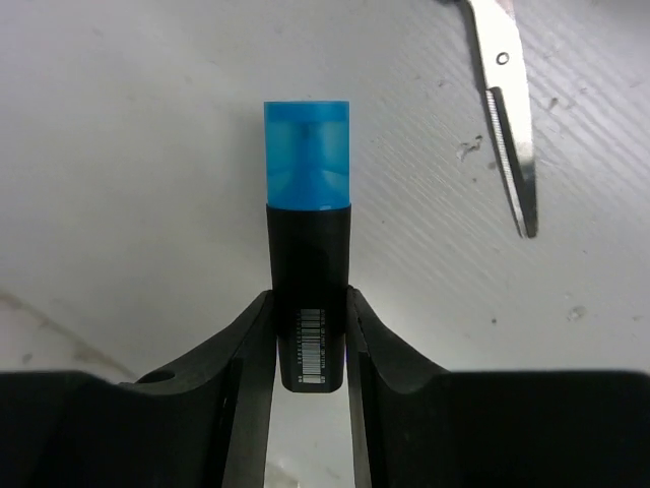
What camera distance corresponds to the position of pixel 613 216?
0.532ft

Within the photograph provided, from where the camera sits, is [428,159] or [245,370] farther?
[428,159]

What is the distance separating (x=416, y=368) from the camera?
7.6cm

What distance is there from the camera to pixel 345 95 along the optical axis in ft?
0.497

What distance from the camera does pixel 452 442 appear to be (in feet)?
0.102

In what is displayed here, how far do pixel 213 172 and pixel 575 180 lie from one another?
145 mm

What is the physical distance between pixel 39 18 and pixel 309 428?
20.8cm

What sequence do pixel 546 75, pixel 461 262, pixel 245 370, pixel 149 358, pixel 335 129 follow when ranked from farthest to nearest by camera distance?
1. pixel 149 358
2. pixel 461 262
3. pixel 546 75
4. pixel 335 129
5. pixel 245 370

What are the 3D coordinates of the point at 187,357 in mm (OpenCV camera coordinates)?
(-30, 24, 87)

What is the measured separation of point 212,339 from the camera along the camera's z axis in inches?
3.82

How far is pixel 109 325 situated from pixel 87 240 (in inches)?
1.65

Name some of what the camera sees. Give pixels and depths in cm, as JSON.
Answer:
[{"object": "blue highlighter", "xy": [308, 193], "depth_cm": 12.3}]

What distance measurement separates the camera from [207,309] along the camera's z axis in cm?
18.2

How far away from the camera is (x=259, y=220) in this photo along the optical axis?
6.61 inches

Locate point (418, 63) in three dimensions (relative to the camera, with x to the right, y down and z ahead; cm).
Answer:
(3.4, -6.8, 14.7)

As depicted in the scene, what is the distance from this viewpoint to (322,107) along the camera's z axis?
0.384 feet

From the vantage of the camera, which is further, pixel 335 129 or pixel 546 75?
pixel 546 75
